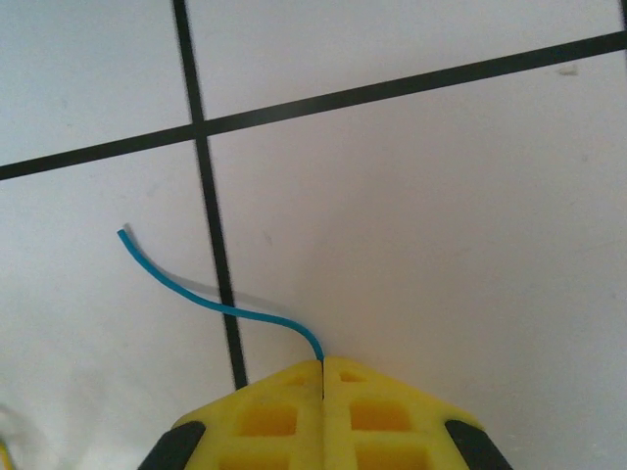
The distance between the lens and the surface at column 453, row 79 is 8.8 cm.
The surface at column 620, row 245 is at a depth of 8.4 cm.
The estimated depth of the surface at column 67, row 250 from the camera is 10.6 cm.
